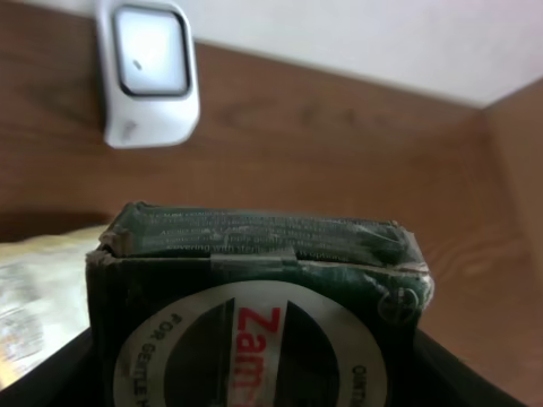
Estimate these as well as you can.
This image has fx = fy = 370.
Report the depth value at point [351, 305].
=> 6.6 cm
Report the depth value at point [326, 343].
=> 6.8 cm
Report the depth value at point [368, 205].
=> 53.6 cm
Report the depth value at point [6, 263].
=> 23.1 cm
Report the depth value at point [41, 312].
=> 22.9 cm
Report the depth value at point [405, 78].
=> 65.5 cm
